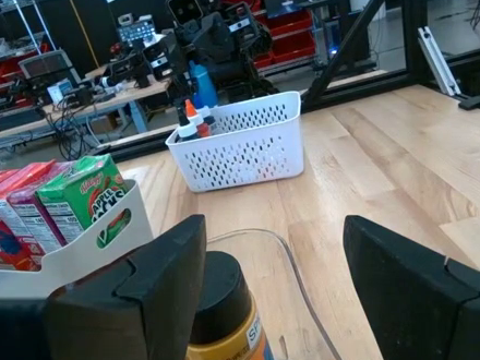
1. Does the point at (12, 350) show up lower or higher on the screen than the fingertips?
lower
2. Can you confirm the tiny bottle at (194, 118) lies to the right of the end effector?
no
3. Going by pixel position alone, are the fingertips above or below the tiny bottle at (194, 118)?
below
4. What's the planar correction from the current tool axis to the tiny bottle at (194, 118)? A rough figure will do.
left 3 inches, down 2 inches
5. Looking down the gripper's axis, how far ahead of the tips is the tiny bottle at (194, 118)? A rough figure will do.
17 inches
